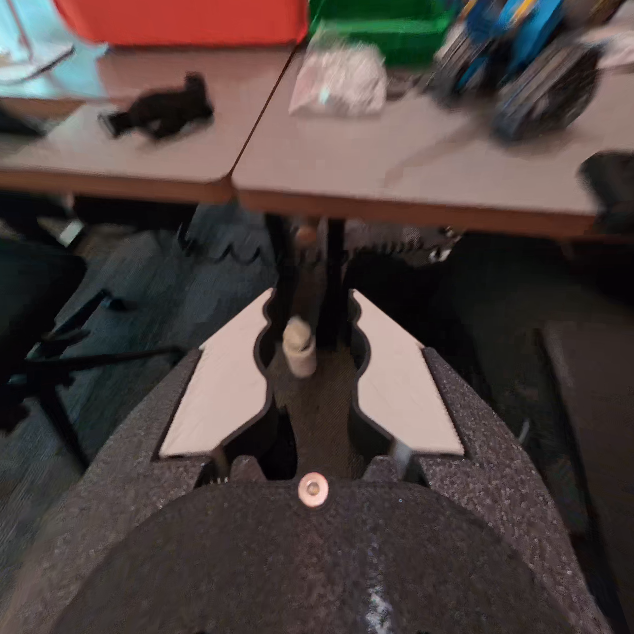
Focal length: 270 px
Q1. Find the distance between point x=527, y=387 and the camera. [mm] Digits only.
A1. 368

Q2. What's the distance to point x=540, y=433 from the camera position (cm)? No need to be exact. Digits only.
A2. 34

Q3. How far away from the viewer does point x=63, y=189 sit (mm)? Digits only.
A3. 331

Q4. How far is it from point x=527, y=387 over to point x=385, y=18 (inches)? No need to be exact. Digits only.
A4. 30

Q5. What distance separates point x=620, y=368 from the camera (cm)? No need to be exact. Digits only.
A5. 18

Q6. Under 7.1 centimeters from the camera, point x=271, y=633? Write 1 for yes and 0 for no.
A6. 1

